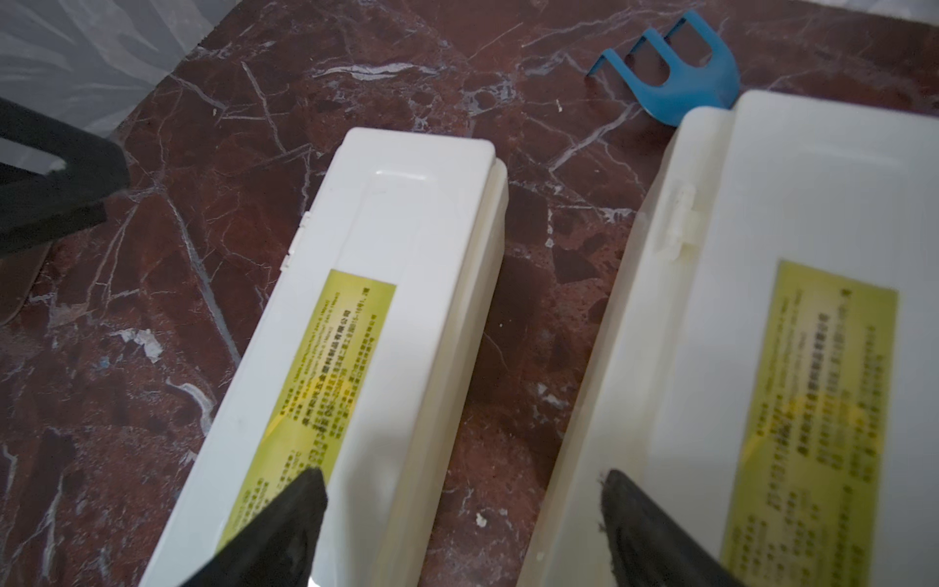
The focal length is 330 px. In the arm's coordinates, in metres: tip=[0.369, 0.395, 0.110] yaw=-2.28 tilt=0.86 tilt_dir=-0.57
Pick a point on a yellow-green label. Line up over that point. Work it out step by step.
Yellow-green label: at (301, 441)
Going straight down, the gripper lands at: (489, 463)
Offset right in the picture ~ -0.057 m
Offset up in the picture ~ 0.010 m
Picture right, in the arm's axes = (cos(yaw), sin(yaw)) = (cos(-2.28), sin(-2.28)) = (-0.651, -0.759)
Picture up, in the arm's axes = (-sin(yaw), cos(yaw)) = (0.759, -0.651)
Move = offset right * picture right + offset up * picture up = -0.057 * (-0.651, -0.759) + 0.010 * (0.759, -0.651) = (0.045, 0.037) m
Goal = tip + move = (0.369, 0.395) + (0.045, 0.037) = (0.414, 0.432) m
Distance to move = sqrt(0.045**2 + 0.037**2) = 0.058 m
Lined up to begin with (within 0.02 m)? 0.058 >= 0.02, so no
